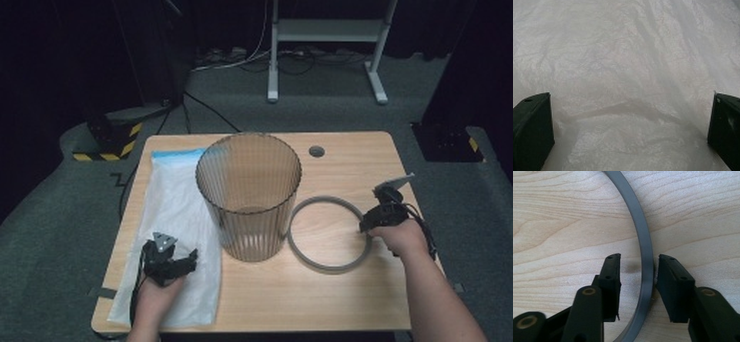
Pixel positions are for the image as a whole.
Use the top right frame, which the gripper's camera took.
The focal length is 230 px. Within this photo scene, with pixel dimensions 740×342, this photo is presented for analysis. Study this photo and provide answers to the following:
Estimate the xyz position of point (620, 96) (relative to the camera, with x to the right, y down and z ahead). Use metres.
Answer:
(-0.004, 0.007, 0.135)

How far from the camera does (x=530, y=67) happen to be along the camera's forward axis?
0.139 meters

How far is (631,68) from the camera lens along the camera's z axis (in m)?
0.143

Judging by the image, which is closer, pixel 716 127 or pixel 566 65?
pixel 716 127

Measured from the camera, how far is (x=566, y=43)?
14.9cm

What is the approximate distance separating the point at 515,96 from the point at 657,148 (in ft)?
0.288

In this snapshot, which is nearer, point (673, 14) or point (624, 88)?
point (624, 88)

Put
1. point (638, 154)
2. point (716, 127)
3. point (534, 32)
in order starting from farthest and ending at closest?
point (534, 32) → point (638, 154) → point (716, 127)

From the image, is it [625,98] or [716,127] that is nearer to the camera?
[716,127]

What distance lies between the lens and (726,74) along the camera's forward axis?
150 millimetres

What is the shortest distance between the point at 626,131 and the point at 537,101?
58 mm

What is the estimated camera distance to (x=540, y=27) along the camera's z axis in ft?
0.504

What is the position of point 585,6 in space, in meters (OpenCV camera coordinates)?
(-0.030, -0.057, 0.166)

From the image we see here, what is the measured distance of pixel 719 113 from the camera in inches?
3.77

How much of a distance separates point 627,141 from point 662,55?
0.060 m

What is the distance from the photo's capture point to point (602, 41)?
0.497ft

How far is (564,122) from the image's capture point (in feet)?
0.415

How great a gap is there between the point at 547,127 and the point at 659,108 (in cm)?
6.7

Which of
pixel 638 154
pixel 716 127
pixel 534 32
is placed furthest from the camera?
pixel 534 32

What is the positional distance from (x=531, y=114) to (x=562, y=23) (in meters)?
0.098

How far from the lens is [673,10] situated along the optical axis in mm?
168

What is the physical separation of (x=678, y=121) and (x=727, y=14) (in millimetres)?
91

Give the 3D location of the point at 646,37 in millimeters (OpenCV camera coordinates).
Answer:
(13, -32, 155)
